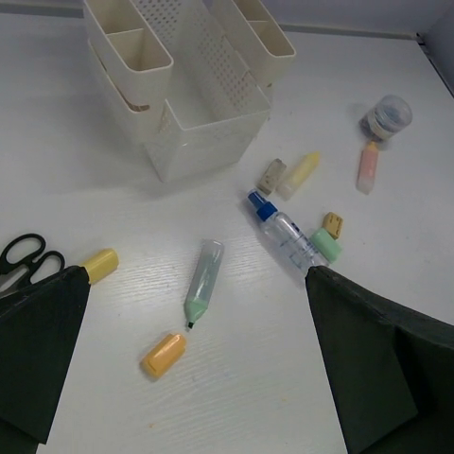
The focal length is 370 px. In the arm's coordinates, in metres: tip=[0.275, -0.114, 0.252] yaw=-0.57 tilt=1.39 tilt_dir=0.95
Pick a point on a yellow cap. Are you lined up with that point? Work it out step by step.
Yellow cap: at (168, 350)
Going straight down, the gripper lands at: (132, 364)
Offset right in the image ≈ 0.032 m
Offset up in the image ≈ 0.012 m
Image right, in the arm's axes = (cos(yaw), sin(yaw)) = (cos(-0.57), sin(-0.57)) = (0.842, -0.540)
Image up, in the arm's axes = (-sin(yaw), cos(yaw)) = (0.540, 0.842)
Move = offset right × image right + offset up × image up = 0.032 × (0.842, -0.540) + 0.012 × (0.540, 0.842) = (0.033, -0.007) m
Target = tip + move = (0.275, -0.114) + (0.033, -0.007) = (0.308, -0.121) m
Length of the move = √(0.033² + (-0.007)²) = 0.034 m
Lined up (within 0.02 m)? 0.034 ≥ 0.02, so no
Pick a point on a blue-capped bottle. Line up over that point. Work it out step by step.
Blue-capped bottle: at (305, 253)
Going straight down, the gripper lands at: (132, 364)
Offset right in the image ≈ 0.188 m
Offset up in the image ≈ 0.130 m
Image right, in the arm's axes = (cos(yaw), sin(yaw)) = (cos(-0.57), sin(-0.57)) = (0.842, -0.540)
Image up, in the arm's axes = (-sin(yaw), cos(yaw)) = (0.540, 0.842)
Move = offset right × image right + offset up × image up = 0.188 × (0.842, -0.540) + 0.130 × (0.540, 0.842) = (0.228, 0.008) m
Target = tip + move = (0.275, -0.114) + (0.228, 0.008) = (0.503, -0.106) m
Length of the move = √(0.228² + 0.008²) = 0.228 m
Lined up already (within 0.02 m)? 0.228 ≥ 0.02, so no
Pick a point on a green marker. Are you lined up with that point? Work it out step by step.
Green marker: at (211, 255)
Going straight down, the gripper lands at: (132, 364)
Offset right in the image ≈ 0.075 m
Offset up in the image ≈ 0.118 m
Image right, in the arm's axes = (cos(yaw), sin(yaw)) = (cos(-0.57), sin(-0.57)) = (0.842, -0.540)
Image up, in the arm's axes = (-sin(yaw), cos(yaw)) = (0.540, 0.842)
Move = offset right × image right + offset up × image up = 0.075 × (0.842, -0.540) + 0.118 × (0.540, 0.842) = (0.127, 0.059) m
Target = tip + move = (0.275, -0.114) + (0.127, 0.059) = (0.402, -0.055) m
Length of the move = √(0.127² + 0.059²) = 0.140 m
Lined up (within 0.02 m)? 0.140 ≥ 0.02, so no
